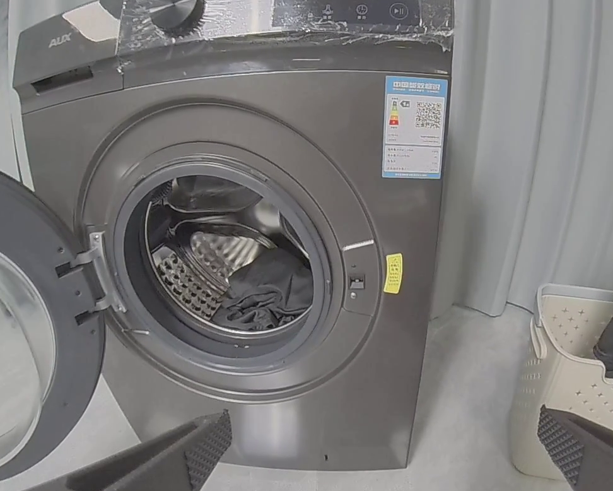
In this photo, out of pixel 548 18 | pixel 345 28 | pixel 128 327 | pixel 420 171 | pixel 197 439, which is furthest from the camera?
pixel 548 18

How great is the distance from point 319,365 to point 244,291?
0.22 m

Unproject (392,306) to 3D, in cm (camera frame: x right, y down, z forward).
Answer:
(11.2, 8.1, 41.7)

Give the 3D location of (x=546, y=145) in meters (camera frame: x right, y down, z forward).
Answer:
(0.727, -0.321, 0.811)

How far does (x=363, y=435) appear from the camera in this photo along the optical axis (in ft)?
1.76

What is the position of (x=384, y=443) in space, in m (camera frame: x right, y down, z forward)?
(0.132, 0.372, 0.541)

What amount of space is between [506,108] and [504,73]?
10.6 centimetres

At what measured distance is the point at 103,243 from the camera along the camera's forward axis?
1.534 ft

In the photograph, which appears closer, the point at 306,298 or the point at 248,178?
the point at 248,178

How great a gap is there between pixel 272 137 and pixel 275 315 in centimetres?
35.6

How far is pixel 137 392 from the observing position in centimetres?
57.9

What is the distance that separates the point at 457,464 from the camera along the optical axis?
570mm

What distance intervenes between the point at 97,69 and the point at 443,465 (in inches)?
35.53

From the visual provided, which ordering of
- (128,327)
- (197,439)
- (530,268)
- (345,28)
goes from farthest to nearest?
(530,268) > (128,327) > (345,28) > (197,439)

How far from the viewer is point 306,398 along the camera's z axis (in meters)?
0.51

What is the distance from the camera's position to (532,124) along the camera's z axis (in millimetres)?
750

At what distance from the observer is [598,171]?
0.78 m

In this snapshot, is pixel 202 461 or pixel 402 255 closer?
pixel 202 461

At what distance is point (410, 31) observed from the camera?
28.0 cm

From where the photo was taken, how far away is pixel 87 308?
0.45 m

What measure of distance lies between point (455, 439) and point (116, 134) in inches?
33.71

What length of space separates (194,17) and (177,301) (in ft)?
1.45

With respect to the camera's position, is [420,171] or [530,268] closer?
[420,171]
